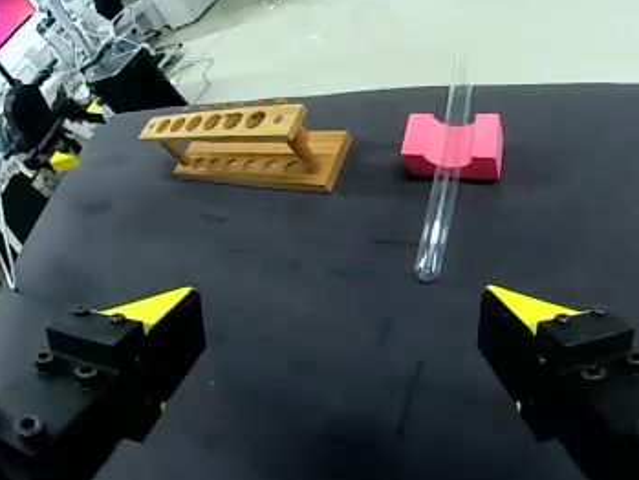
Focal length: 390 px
> Which is farther from the spot the photo was taken from, the test tube seen at column 444, row 173 or the spot at column 623, row 281?
the test tube seen at column 444, row 173
> Which is farther from the spot the photo was taken from, the spot at column 202, row 427 or the spot at column 531, row 345?
the spot at column 202, row 427
> Which is farther from the spot the photo was taken from, the spot at column 409, row 438 or the spot at column 301, row 145?
the spot at column 301, row 145
> Which is farther from the spot the photo was taken from, the spot at column 158, row 409 or the spot at column 173, row 44?
the spot at column 173, row 44
> dist the test tube seen at column 444, row 173 to the spot at column 301, row 145?
129 mm
